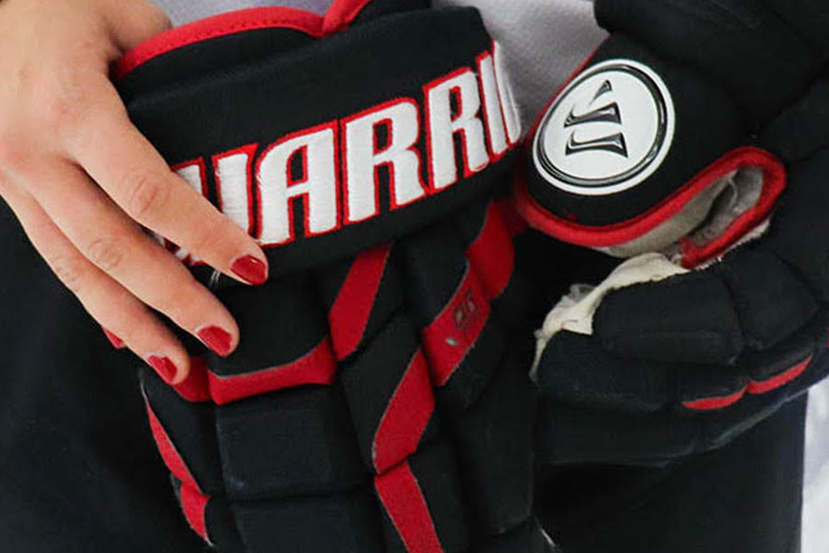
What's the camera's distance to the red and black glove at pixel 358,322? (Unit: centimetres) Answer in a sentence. The camera is separated from the red and black glove at pixel 358,322 by 86.2 cm.
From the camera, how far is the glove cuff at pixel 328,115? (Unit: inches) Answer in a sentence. From the lens, the glove cuff at pixel 328,115 is about 32.9 in away.
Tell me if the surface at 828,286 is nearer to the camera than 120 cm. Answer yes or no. Yes
